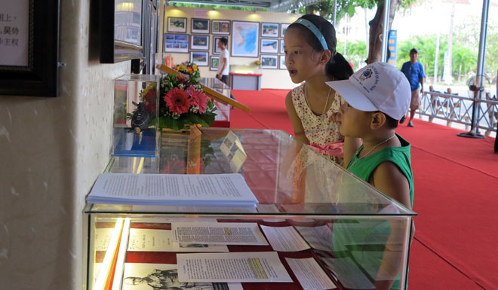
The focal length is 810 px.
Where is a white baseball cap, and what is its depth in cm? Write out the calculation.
Position in the image: (376, 90)
Endpoints: (327, 82), (410, 95)
Size in pixels = √((410 − 327)² + (95 − 82)²) = 84 px
Actual size ≈ 23.7 cm
Depth = focal length × actual size ÷ size in pixels = 810 × 23.7 ÷ 84 = 228.5 cm
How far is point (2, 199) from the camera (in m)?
1.531
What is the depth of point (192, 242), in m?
1.909
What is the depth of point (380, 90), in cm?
225.8
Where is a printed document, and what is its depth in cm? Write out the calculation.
Position in the image: (171, 190)
Endpoints: (91, 190), (251, 191)
Size in pixels = √((251 − 91)² + (191 − 190)²) = 160 px
Actual size ≈ 33.2 cm
Depth = focal length × actual size ÷ size in pixels = 810 × 33.2 ÷ 160 = 168.1 cm
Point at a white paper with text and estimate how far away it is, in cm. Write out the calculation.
Position in the image: (231, 267)
Endpoints: (178, 267), (285, 270)
Size in pixels = √((285 − 178)² + (270 − 267)²) = 107 px
Actual size ≈ 24.1 cm
Depth = focal length × actual size ÷ size in pixels = 810 × 24.1 ÷ 107 = 182.4 cm
